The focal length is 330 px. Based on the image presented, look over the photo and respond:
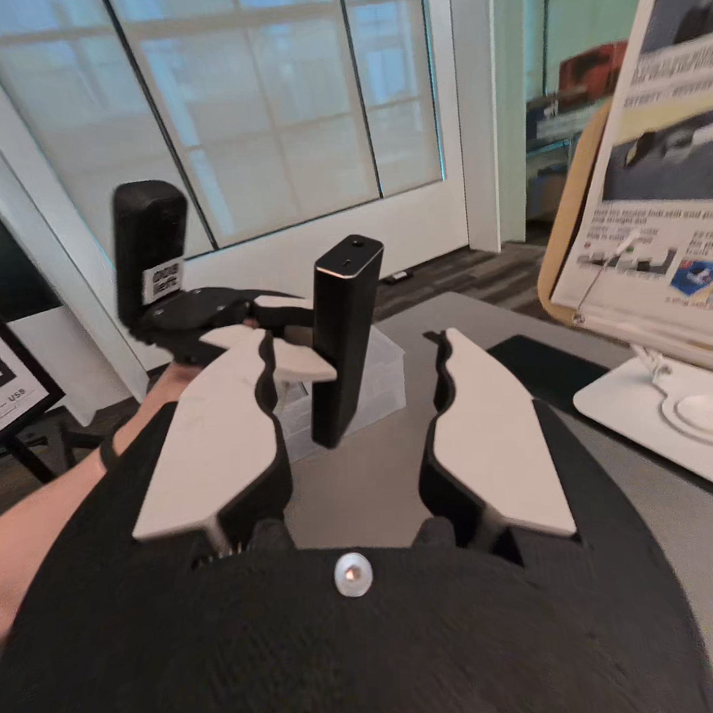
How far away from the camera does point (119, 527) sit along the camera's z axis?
62 millimetres

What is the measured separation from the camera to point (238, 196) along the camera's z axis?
2.52 meters

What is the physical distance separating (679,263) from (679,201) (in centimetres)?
5.3

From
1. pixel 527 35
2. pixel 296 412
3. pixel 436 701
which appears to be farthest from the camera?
pixel 527 35

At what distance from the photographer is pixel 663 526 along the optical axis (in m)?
0.29

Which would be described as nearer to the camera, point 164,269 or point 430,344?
point 164,269

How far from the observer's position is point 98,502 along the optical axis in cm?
6.6

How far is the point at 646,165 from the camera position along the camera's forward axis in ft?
0.96

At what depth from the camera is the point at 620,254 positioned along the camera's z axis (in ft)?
1.05

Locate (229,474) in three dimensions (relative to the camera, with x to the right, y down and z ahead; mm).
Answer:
(-27, 25, 71)

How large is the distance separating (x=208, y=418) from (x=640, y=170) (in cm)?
41.7

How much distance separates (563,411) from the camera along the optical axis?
42.7 centimetres

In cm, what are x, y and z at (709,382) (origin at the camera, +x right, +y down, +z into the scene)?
(43.4, 3.1, 40.0)

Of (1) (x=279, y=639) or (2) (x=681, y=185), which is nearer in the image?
(1) (x=279, y=639)

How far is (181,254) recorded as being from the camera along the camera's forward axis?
0.803 ft

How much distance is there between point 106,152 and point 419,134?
2.48 metres

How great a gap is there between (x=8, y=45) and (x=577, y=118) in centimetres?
390.5

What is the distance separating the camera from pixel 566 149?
308.5cm

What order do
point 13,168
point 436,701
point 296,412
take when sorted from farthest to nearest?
point 13,168, point 296,412, point 436,701

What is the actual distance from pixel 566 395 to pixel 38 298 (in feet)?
4.82

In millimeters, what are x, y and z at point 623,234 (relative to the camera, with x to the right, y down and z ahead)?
(263, -122, 317)

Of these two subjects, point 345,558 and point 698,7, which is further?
point 698,7

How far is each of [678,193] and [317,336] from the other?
1.111 feet
